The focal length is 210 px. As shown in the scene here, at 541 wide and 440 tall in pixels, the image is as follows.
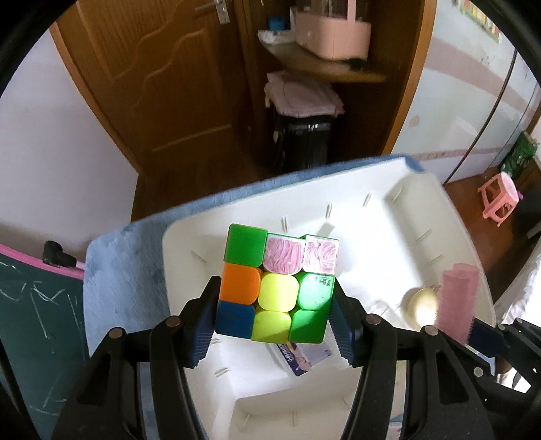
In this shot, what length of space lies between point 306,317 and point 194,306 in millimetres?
53

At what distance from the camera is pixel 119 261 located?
268 millimetres

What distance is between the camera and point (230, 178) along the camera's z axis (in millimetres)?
1140

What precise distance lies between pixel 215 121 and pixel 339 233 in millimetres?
1050

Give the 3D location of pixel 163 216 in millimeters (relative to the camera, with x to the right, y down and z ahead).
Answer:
(-170, -15, 297)

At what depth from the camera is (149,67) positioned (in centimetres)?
62.3

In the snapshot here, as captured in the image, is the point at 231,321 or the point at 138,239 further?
the point at 138,239

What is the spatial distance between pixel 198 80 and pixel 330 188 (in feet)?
3.170

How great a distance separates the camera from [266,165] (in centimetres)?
116.3

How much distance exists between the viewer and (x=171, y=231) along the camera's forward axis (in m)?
0.186

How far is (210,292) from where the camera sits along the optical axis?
96 millimetres

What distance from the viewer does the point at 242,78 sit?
2.740 ft

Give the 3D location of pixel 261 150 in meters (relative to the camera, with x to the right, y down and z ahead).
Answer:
(-0.056, -0.463, 1.220)

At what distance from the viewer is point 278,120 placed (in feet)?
2.652

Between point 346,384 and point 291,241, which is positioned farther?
point 346,384

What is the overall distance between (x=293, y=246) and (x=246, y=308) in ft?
0.117

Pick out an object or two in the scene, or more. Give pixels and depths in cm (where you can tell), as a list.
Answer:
- white bin (456, 217)
- puzzle cube (279, 288): 9.2 cm
- blue mat (115, 271): 26.1 cm
- printed card (304, 355): 17.2 cm

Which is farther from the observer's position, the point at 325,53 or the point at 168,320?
the point at 325,53
